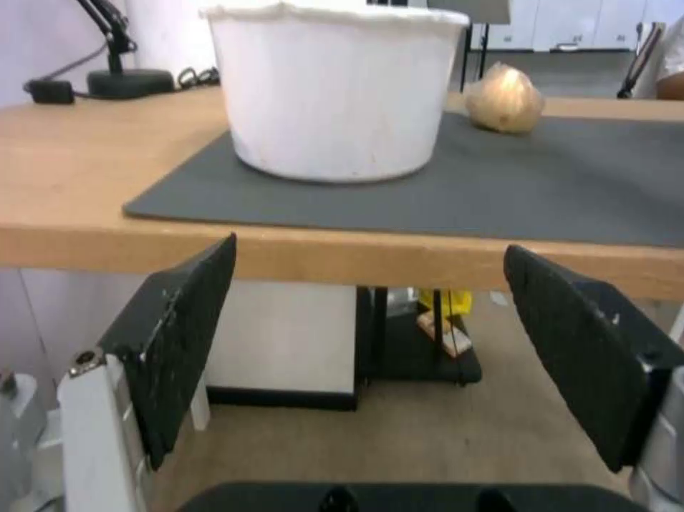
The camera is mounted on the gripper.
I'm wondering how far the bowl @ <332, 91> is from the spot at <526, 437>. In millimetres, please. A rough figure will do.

approximately 1124 millimetres

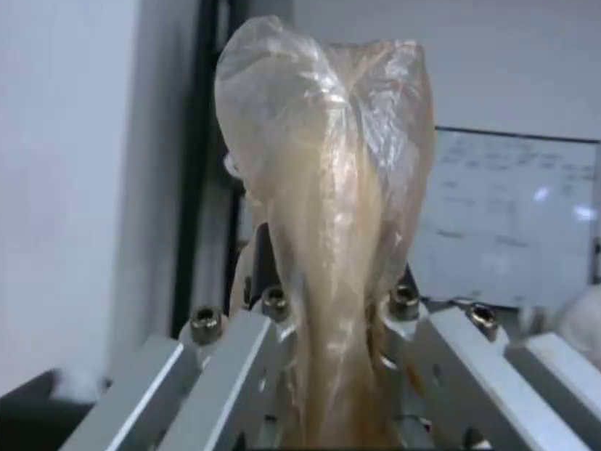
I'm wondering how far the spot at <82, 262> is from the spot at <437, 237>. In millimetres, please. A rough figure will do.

approximately 2582 millimetres

